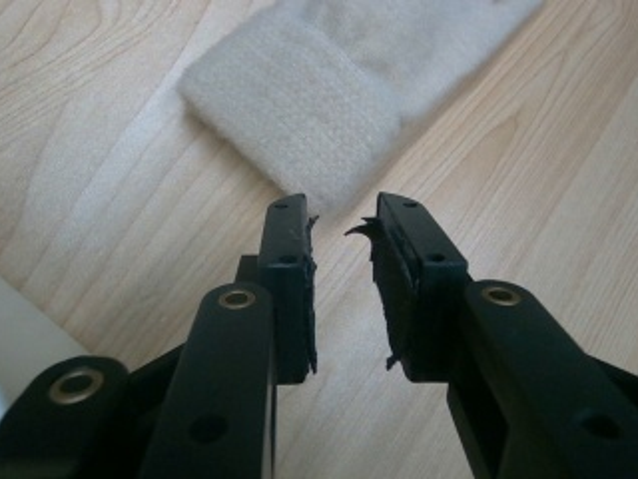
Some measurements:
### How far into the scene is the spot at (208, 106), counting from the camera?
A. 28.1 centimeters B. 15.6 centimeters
B

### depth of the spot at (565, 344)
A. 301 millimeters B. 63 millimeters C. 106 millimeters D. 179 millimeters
B

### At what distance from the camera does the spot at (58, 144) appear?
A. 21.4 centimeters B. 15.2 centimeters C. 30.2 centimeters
B

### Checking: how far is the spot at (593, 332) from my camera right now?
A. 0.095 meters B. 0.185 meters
B

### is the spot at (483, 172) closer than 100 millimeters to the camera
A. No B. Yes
A

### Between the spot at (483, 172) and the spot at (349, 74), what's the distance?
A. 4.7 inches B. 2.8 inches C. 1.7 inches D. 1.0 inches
B

